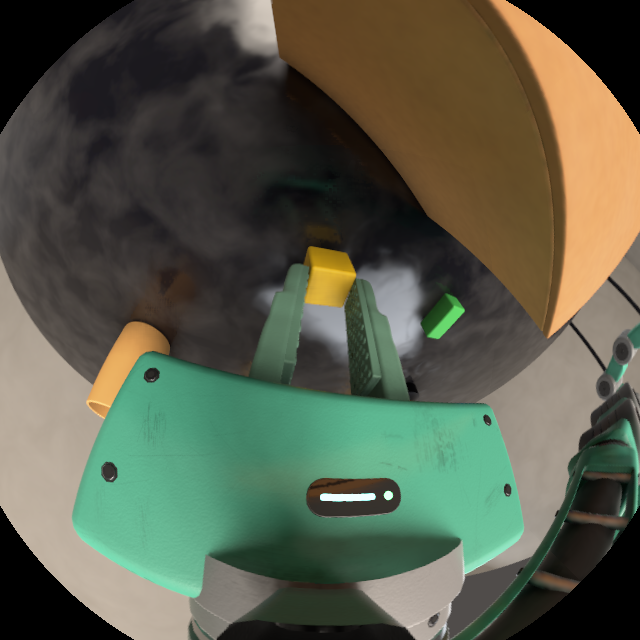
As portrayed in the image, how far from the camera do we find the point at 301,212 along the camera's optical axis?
4.98 inches

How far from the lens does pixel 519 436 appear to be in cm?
156.2

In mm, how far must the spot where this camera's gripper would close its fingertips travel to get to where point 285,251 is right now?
34

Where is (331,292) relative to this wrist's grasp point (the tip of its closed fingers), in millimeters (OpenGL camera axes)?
(2, -12, 12)

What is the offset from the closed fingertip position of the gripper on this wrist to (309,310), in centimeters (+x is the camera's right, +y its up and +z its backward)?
(-1.4, -2.1, -4.4)

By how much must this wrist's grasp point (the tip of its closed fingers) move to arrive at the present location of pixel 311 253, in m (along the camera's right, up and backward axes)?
(-0.010, 0.011, 0.015)

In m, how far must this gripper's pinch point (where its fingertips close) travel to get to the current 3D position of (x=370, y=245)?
0.039

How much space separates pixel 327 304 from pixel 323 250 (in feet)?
0.112

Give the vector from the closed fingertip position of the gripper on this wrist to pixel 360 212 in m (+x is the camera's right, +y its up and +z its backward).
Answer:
(0.021, 0.040, 0.013)

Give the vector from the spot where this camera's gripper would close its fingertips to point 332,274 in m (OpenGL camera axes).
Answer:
(0.002, -0.003, 0.022)

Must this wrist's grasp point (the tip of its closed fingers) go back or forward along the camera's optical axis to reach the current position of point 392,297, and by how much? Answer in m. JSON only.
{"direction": "forward", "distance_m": 0.044}

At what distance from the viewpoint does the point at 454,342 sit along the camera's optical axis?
0.257 metres

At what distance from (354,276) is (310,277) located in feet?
0.083

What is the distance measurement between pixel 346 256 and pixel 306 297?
3.7 centimetres

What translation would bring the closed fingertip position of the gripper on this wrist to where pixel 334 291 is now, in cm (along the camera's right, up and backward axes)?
(0.3, -1.2, 1.3)

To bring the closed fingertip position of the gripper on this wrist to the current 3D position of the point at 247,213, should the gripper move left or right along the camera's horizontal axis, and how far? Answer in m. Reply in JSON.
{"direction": "left", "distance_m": 0.050}

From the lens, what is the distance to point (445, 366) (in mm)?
304

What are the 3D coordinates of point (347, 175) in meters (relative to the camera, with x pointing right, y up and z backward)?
(0.016, 0.085, -0.112)

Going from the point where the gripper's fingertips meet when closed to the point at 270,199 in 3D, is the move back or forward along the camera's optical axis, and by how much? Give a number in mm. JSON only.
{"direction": "back", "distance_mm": 26}

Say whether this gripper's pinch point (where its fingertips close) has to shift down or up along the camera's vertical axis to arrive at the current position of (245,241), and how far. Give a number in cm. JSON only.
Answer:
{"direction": "up", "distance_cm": 2.3}
